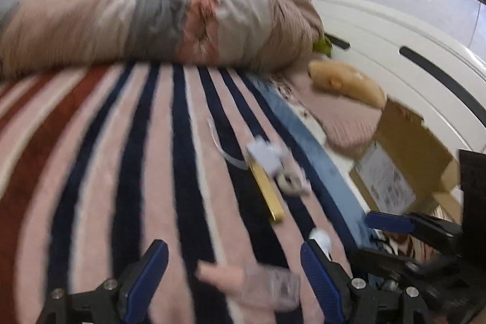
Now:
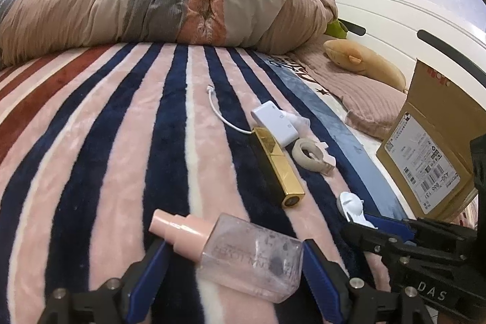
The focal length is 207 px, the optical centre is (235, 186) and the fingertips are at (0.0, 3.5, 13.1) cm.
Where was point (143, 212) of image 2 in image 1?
[179, 234]
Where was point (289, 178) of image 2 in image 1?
[274, 201]
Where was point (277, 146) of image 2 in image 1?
[265, 177]
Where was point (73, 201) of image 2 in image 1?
[123, 228]
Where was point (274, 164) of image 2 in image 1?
[263, 191]
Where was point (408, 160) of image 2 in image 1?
[374, 180]
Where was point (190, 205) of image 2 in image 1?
[209, 228]
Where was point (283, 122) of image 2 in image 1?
[270, 156]
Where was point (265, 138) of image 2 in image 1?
[256, 169]
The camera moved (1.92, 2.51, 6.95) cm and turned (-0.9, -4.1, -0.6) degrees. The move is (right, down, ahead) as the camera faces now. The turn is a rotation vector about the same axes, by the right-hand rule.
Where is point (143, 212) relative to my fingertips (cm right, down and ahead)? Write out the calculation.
Match in image 1: (179, 234)
Lens distortion: too large to triangulate
Estimated depth: about 12.6 cm
Right of the camera: about -6.1 cm
Down from the camera: about 1.7 cm
Offset = (right, down, depth) - fingertips = (-6.1, 1.7, 12.6) - (0.0, 3.5, 13.1) = (-6.1, -1.8, -0.5) cm
Is that point where the fingertips would close? no
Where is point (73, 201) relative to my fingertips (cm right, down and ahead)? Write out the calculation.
Match in image 1: (123, 228)
Lens distortion: too large to triangulate
Estimated depth: about 11.3 cm
Right of the camera: about -11.4 cm
Down from the camera: about 1.1 cm
Offset = (right, down, depth) - fingertips = (-11.4, 1.1, 11.3) - (0.0, 3.5, 13.1) = (-11.4, -2.4, -1.8) cm
Is that point where the fingertips would close? no
